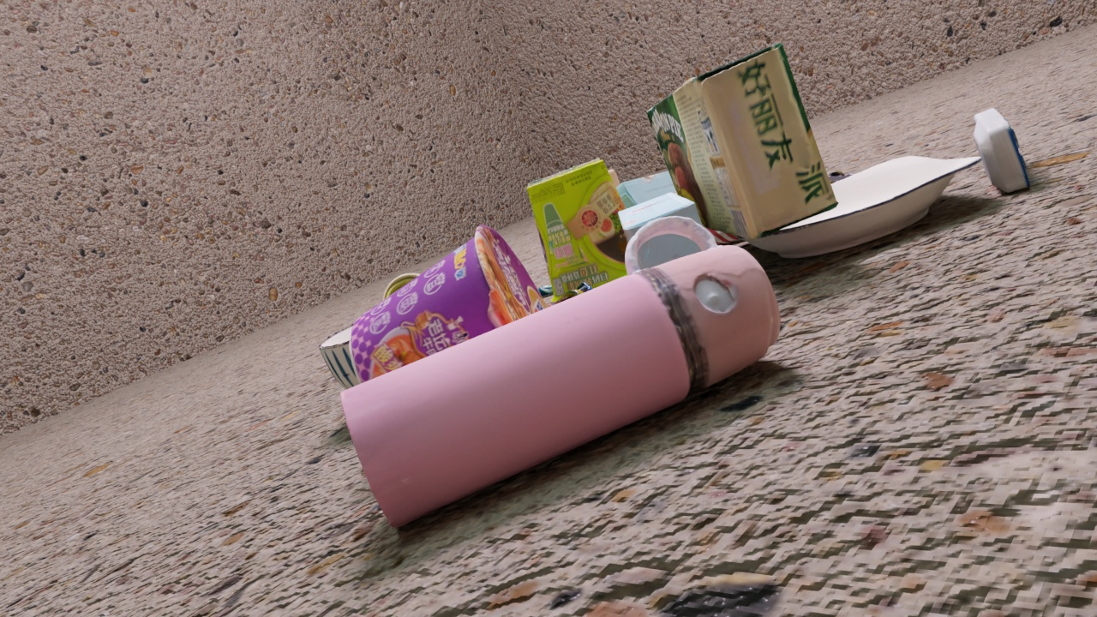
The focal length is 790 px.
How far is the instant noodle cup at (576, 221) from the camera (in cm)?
77.5
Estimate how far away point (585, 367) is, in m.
0.334
